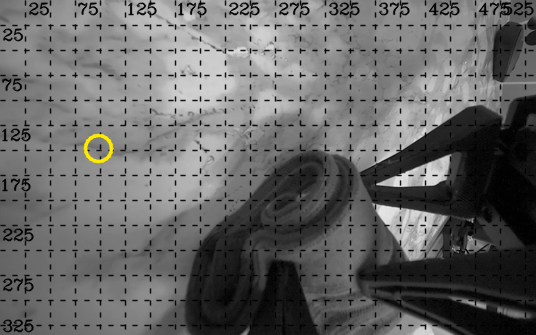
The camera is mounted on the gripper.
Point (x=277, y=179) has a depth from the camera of 10 cm.
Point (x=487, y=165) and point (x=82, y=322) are 19 cm apart.
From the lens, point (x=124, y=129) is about 7 cm away.
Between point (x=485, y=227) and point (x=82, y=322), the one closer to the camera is point (x=82, y=322).
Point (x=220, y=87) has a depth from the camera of 8 cm.
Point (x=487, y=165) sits 10 cm from the camera.
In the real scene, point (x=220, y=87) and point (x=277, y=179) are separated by 5 cm, point to point.
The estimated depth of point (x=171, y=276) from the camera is 9 cm.
